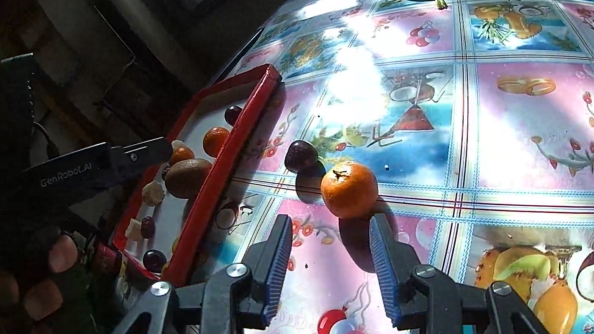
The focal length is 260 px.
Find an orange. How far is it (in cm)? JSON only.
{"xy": [349, 190], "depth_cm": 14.8}
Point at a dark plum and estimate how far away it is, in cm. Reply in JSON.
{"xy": [302, 155], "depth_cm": 19.9}
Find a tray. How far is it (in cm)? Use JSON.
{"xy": [265, 79], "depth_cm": 29.7}
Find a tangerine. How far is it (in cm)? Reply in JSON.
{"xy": [183, 152], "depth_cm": 29.5}
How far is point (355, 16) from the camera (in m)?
0.38
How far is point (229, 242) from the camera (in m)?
0.20
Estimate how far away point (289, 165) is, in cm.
20.2
